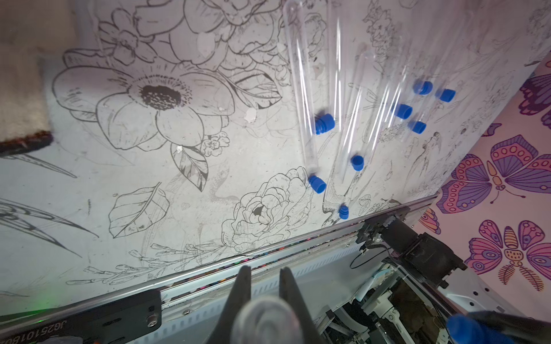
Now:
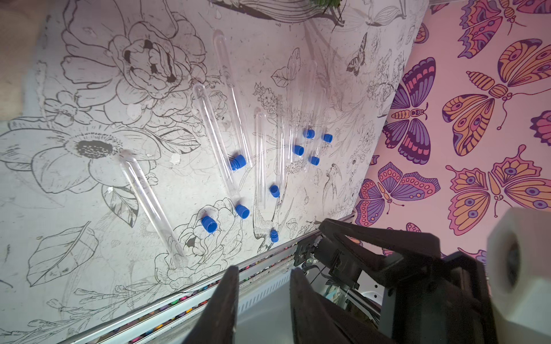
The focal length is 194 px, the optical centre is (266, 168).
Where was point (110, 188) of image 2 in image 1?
[179, 148]
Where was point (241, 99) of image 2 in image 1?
[345, 28]
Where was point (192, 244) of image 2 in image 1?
[259, 213]
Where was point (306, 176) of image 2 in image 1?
[397, 146]
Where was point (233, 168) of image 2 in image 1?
[318, 131]
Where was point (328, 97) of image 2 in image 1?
[468, 27]
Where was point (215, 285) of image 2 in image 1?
[275, 252]
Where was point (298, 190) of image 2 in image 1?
[382, 163]
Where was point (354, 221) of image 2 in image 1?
[435, 203]
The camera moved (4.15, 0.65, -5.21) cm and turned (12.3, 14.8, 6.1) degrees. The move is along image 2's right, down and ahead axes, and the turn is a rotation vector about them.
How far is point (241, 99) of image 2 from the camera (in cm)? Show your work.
In image 1: (345, 28)
Lens distortion: small, but non-square pixels can throw off triangulation
Depth by eye: about 24.4 cm
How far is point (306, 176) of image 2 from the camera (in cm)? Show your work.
In image 1: (397, 146)
Lens distortion: small
Corrected for the turn = (397, 146) rotated by (-12.3, -14.8, -6.1) degrees = (333, 178)
Shift in x = 333 - 306 = 27 px
Pixels from centre = 333 - 266 = 67 px
Depth = (focal length * move right - pixels from centre * move ahead) / shift = (194 * 4.15 - 67 * (-5.21)) / 27 = (805.1 - (-349.07)) / 27 = 1154.17 / 27 = 42.7 cm
